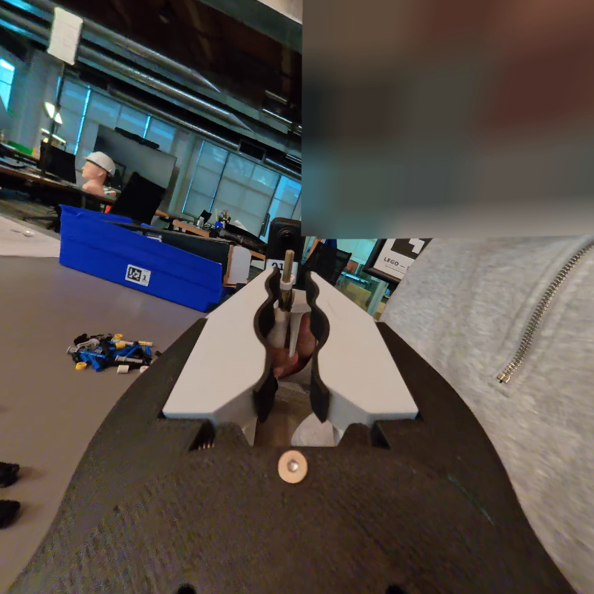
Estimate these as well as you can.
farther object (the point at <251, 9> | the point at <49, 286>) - the point at <251, 9>
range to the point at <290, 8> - 2.0 m
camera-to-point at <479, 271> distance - 0.2 m
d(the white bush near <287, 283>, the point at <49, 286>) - 0.4 m
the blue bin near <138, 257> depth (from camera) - 0.4 m
